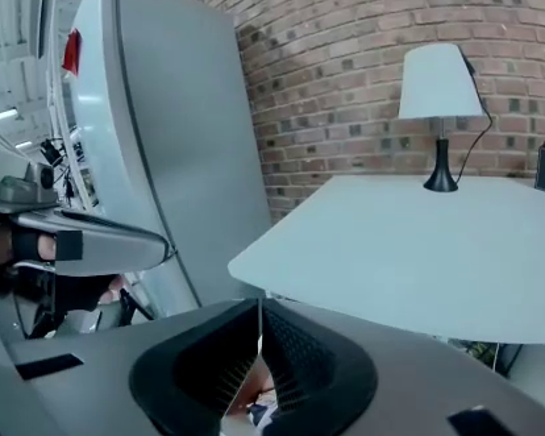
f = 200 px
Q1. How far is the spot at 373,224 from the spot at 381,66?
A: 164 inches B: 42 inches C: 21 inches D: 83 inches
A1. C: 21 inches

Q2. Given the spot at 381,66 and the spot at 315,265, return the one farther from the camera.
A: the spot at 315,265 B: the spot at 381,66
A2. B: the spot at 381,66

Q3. What distance is the spot at 321,294 from the camera at?
A: 10 inches B: 6 inches
A3. A: 10 inches

Q4. Where along the depth axis is the spot at 270,74, counting from the camera?
A: 18 inches B: 27 inches
A4. B: 27 inches

